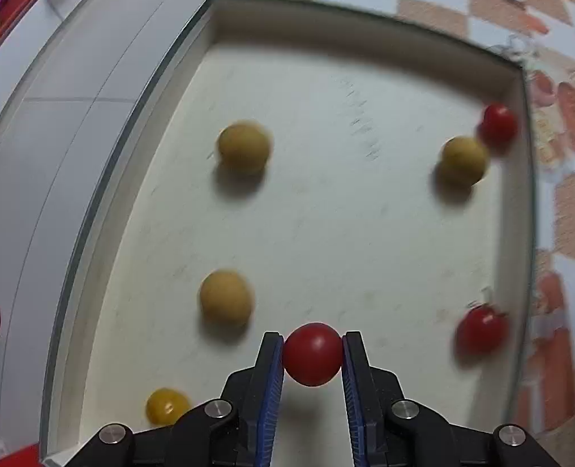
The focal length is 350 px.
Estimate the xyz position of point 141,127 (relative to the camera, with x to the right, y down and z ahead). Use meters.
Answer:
(-0.079, -0.057, 0.171)

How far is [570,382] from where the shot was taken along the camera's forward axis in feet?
0.462

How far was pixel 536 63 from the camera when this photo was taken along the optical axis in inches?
8.15

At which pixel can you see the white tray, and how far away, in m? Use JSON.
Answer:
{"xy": [367, 36], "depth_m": 0.193}

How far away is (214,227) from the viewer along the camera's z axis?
0.175 metres

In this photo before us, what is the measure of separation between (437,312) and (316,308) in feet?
0.199

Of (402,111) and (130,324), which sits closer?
(130,324)

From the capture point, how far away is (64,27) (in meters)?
1.065

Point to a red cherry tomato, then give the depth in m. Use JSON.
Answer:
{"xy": [313, 354], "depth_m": 0.108}

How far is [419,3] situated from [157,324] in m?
0.301

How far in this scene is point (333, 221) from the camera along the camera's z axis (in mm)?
172

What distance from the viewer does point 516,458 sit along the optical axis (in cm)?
5.1

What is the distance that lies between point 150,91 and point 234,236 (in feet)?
0.303

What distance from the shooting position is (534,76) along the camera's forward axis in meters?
0.203

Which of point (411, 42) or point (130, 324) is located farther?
point (411, 42)

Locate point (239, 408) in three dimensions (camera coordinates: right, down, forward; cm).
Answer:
(-1.3, 4.4, 8.1)

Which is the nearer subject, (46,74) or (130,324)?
(130,324)

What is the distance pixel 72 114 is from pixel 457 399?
1.224 m

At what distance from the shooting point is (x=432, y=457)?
57 mm
